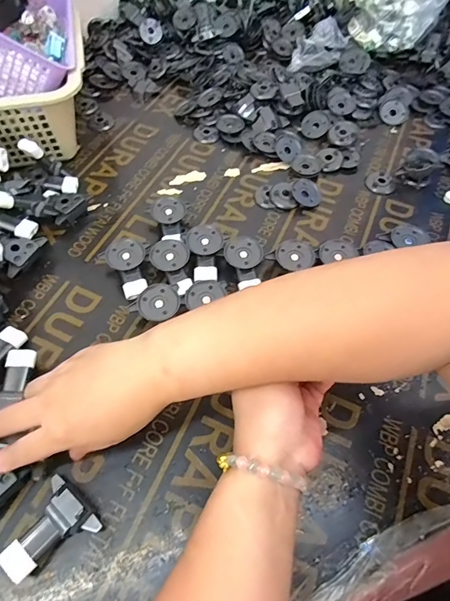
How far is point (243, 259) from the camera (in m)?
0.42
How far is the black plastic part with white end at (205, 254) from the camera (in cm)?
44.7
